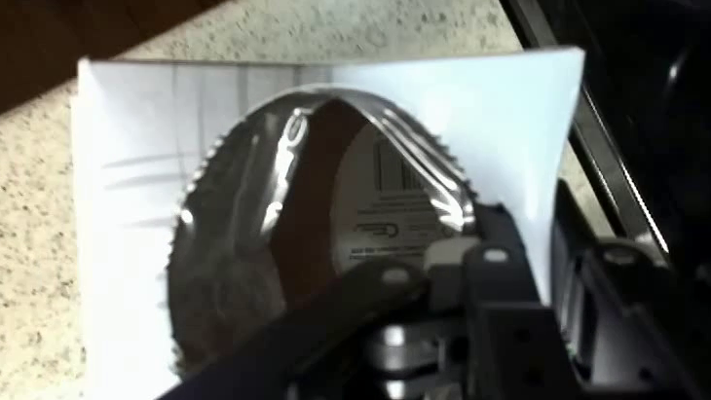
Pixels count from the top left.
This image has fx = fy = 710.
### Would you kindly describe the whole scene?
A shiny, clear plastic package with a jagged edge, brown contents and a printed label with a barcode lies over a white, square-looking item on a pale speckled surface. Black gripper parts reach in from the bottom, and a glossy black surface with a metallic edge is at the upper right.

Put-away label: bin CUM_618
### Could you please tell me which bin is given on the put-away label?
The label gives bin CUM_618.

### Who's farther from the camera here, the spot at (125, 372) or the spot at (522, 44)?
The farther one is the spot at (522, 44).

### From the camera's point of view, which is nearer: the spot at (646, 279) or the whitish box seen at (128, 200)?
The spot at (646, 279) is closer.

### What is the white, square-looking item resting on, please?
A speckled, light-coloured surface.

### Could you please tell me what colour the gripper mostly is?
Mostly black.

### Work out how far the spot at (646, 279) is from the whitish box seen at (128, 200).
That's roughly 11.7 centimetres.

